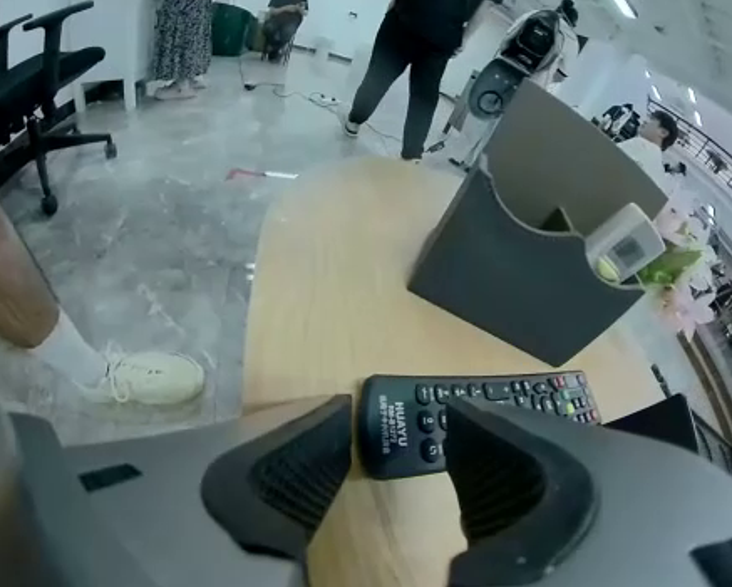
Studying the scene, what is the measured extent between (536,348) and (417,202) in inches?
7.98

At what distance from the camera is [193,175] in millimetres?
855

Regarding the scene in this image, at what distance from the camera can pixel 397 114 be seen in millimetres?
2258

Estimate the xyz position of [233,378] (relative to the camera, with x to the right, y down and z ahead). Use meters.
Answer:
(-0.294, 0.189, 0.529)

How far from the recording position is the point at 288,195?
22.4 centimetres

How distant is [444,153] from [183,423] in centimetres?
230.6

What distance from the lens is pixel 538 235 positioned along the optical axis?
13.6 centimetres

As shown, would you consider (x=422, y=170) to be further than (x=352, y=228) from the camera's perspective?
Yes

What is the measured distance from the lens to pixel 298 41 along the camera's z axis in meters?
3.689

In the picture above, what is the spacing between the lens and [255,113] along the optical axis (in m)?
1.342

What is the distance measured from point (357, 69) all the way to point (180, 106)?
8.215 ft

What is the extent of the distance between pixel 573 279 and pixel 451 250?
90 millimetres

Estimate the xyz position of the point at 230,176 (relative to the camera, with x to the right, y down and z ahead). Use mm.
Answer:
(-558, -457, 909)

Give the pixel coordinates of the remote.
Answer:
(505, 401)

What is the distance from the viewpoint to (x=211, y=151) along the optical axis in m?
0.975

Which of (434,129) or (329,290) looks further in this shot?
(434,129)

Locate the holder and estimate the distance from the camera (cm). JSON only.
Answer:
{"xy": [521, 259], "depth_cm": 14.9}

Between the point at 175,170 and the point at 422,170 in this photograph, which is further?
the point at 175,170

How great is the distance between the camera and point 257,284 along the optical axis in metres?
0.161
